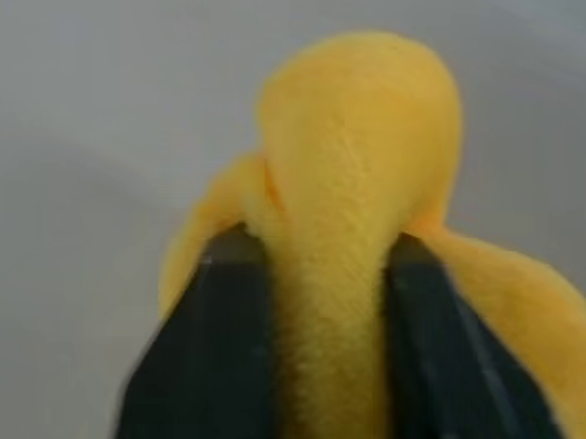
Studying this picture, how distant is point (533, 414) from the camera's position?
6.2cm

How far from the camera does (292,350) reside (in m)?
0.071

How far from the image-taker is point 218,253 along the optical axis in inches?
3.10

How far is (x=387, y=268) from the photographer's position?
78 mm

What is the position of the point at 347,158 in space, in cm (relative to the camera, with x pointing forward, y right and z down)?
(8.1, 0.7, -0.8)

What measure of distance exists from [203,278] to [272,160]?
2.1 cm

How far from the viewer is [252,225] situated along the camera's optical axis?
0.280 ft

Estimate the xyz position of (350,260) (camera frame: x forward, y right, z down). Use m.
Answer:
(0.075, 0.006, 0.005)

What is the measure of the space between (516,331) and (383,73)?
0.134 feet

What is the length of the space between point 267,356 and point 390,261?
22 millimetres

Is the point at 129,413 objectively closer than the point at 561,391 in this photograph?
Yes

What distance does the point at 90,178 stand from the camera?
16.3 cm

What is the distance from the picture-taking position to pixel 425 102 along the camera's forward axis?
0.303ft

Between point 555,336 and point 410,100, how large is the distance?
0.039 metres

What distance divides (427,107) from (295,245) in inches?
1.20

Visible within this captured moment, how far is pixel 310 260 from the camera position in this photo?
75 mm

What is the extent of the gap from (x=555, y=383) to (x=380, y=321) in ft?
0.112

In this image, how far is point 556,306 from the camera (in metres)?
0.098

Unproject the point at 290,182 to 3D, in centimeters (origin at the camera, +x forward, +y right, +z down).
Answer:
(8.2, 0.0, -0.5)
